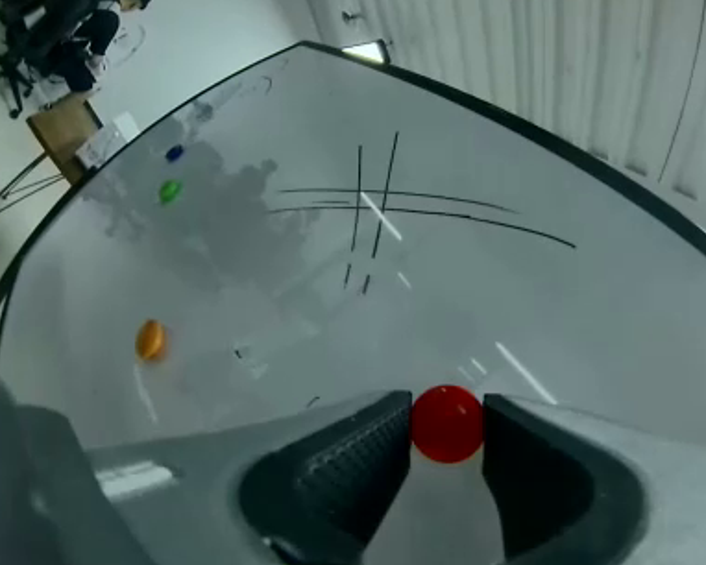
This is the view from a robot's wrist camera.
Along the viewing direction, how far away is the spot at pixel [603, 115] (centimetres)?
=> Roughly 85.2 centimetres.
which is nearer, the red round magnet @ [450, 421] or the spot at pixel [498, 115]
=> The red round magnet @ [450, 421] is closest.
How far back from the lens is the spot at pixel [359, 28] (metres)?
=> I'd estimate 2.268 metres.
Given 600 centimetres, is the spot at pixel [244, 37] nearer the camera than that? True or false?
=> True.
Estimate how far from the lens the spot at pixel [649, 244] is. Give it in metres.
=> Looks like 0.110 metres.
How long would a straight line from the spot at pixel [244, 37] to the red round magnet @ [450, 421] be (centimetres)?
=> I'd say 402.2 centimetres.
